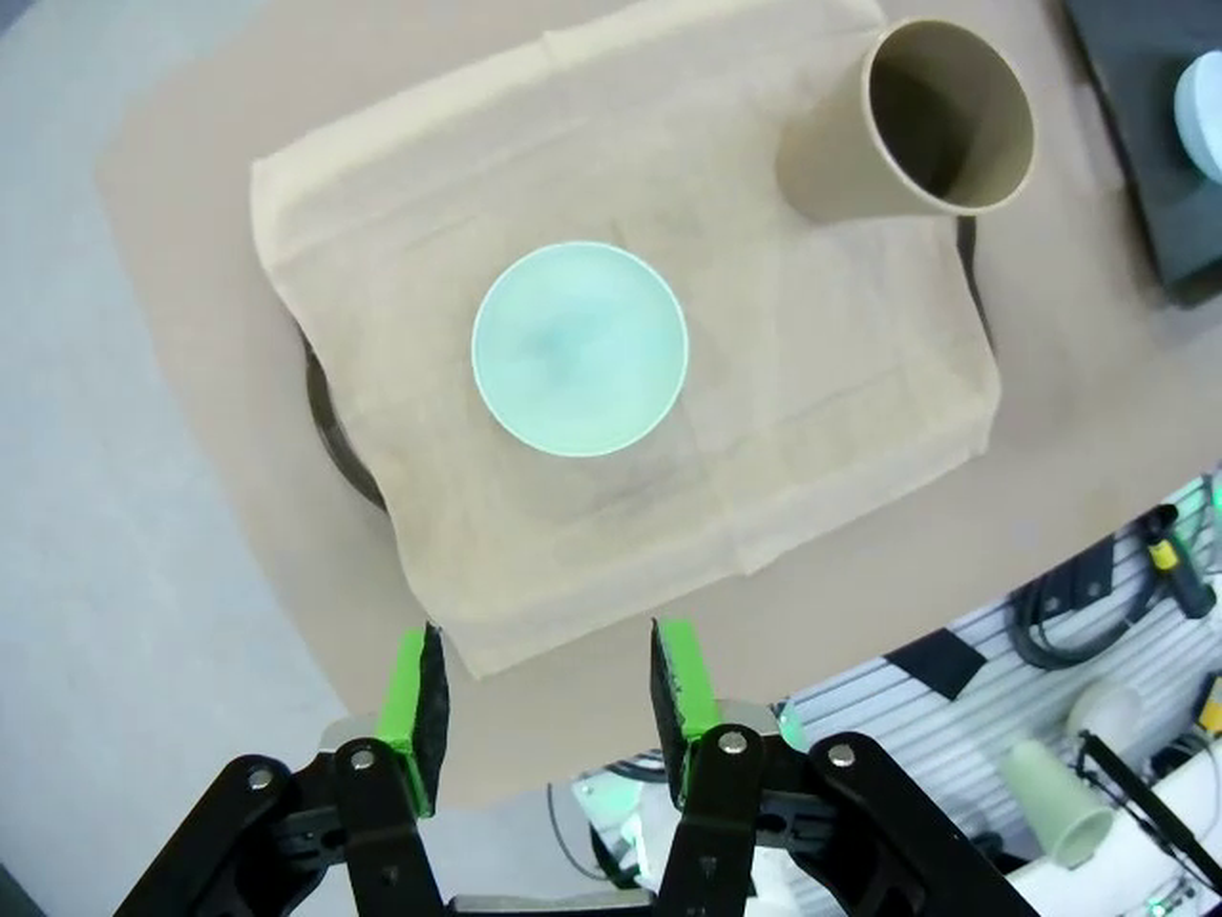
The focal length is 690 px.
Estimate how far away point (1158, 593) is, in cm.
62.4
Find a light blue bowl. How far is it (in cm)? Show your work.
Position in the image: (579, 339)
Edge pixels: (472, 348), (688, 348)
Size in the image = 688 - 472 = 216 px
Physical size: about 11.5 cm
Depth = focal length * physical size / size in the image = 690 * 11.5 / 216 = 36.7 cm
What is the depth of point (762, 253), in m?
0.398
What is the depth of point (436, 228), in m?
0.391
